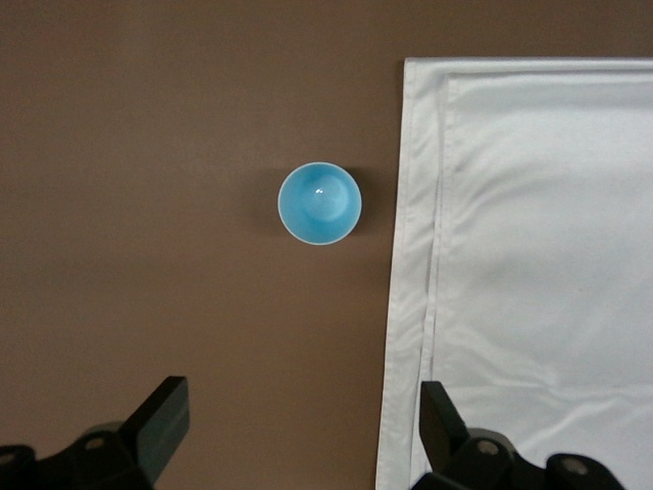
Is it left or right that the cloth at 520,306 needs to move in order to be horizontally centred in the image?
A. left
B. right
Answer: A
Direction check: does moving the cloth at 520,306 to the blue cup at 320,203 mean going left or right in the image?
A. left
B. right
Answer: A
Vertically in the image, from the blue cup at 320,203 to the cloth at 520,306: up or down?
A. up
B. down
Answer: B
